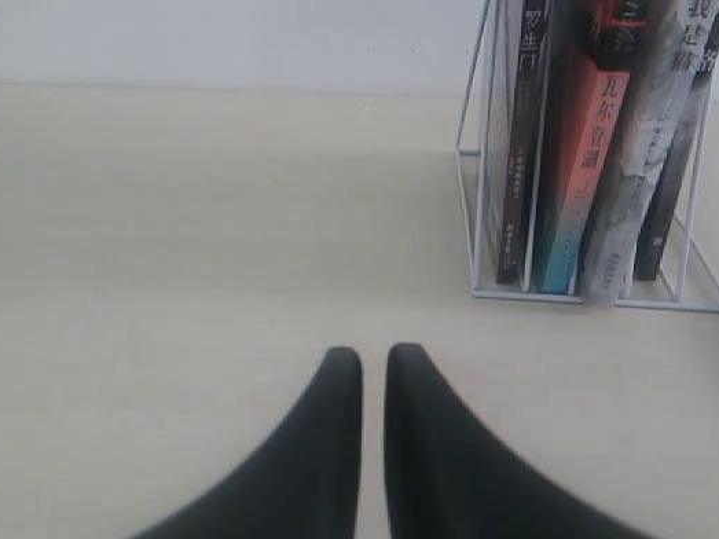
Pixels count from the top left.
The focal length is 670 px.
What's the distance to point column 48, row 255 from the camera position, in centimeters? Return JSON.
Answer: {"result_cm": 44.8}
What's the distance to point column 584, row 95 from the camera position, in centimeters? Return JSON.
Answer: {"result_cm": 34.8}
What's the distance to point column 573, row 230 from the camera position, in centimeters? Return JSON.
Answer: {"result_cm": 39.4}
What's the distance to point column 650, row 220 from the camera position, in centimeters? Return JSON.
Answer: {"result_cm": 40.3}
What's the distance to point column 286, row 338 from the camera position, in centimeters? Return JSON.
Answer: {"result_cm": 39.0}
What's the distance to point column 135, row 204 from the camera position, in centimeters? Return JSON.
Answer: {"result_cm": 49.9}
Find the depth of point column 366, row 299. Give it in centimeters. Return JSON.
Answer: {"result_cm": 42.0}
